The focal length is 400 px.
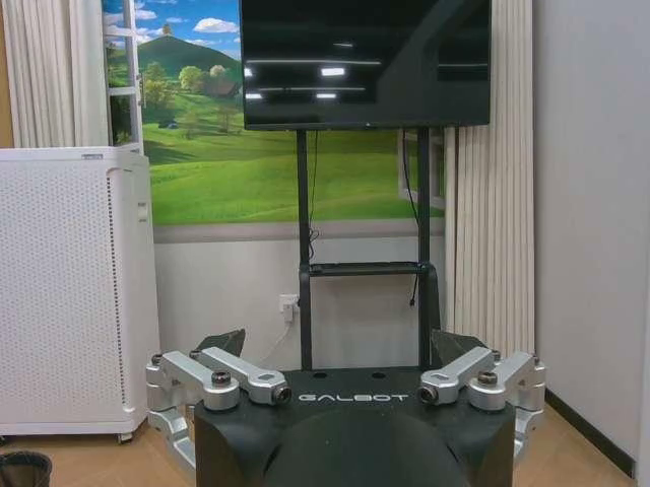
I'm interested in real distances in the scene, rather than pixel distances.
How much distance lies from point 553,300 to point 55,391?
191.5 centimetres

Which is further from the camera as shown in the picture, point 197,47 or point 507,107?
point 197,47

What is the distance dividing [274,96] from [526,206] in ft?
3.688

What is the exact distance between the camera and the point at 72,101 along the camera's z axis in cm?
167.6

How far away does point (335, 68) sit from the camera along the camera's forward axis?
151.6cm

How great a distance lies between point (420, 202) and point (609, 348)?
33.27 inches

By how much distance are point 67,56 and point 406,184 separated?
1555 millimetres

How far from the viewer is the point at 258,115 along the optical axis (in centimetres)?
153.3

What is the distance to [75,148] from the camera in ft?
4.287

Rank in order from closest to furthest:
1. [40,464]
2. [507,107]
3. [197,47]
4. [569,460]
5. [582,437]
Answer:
[40,464]
[569,460]
[582,437]
[507,107]
[197,47]

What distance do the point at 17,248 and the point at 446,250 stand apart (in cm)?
161.2

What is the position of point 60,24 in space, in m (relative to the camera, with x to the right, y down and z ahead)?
(-1.079, -0.925, 1.636)

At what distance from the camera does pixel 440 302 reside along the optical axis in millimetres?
1786

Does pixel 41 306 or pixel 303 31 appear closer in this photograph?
pixel 41 306

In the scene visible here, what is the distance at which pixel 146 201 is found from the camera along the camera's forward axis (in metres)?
1.562

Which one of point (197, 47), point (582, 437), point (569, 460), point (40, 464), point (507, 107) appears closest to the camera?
point (40, 464)

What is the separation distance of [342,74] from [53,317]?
1.367m

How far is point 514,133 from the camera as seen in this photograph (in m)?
1.627

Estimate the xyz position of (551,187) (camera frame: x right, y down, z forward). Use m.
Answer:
(0.925, -0.239, 1.573)

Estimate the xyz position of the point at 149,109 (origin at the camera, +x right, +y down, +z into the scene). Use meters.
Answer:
(-0.778, -0.631, 1.804)

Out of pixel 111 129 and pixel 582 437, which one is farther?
pixel 111 129

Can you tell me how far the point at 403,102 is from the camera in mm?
1534

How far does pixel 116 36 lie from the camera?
5.824ft
